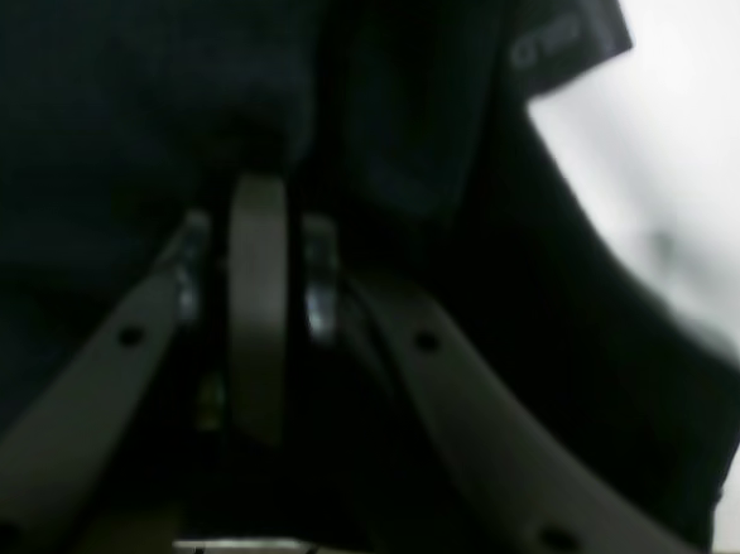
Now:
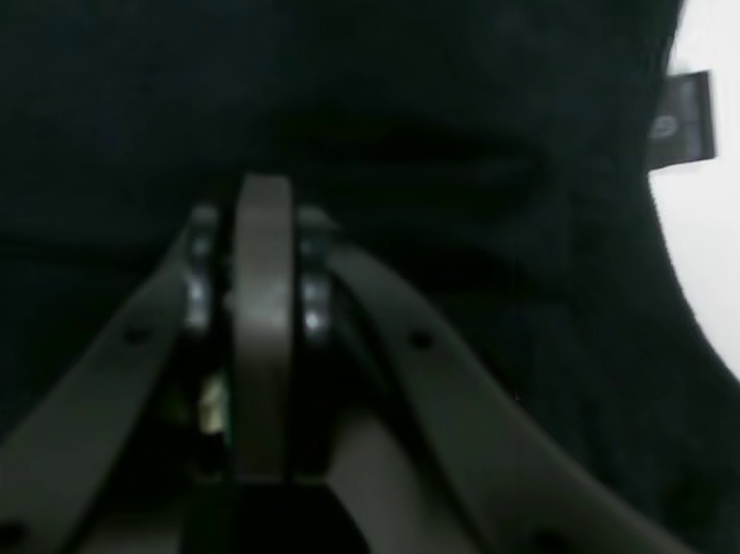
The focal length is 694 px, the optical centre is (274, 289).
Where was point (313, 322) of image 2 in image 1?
moved
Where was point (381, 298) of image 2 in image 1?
on the gripper
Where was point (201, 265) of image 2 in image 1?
on the gripper
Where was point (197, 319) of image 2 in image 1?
on the gripper
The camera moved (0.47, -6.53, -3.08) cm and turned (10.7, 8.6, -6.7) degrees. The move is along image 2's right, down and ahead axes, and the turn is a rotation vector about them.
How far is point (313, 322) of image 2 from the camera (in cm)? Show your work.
Same point in image 1: it moved, so can't triangulate
Estimated depth ≈ 9.7 cm
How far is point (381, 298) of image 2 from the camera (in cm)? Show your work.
Same point in image 1: it moves with the camera, so can't triangulate
Estimated depth ≈ 9.3 cm
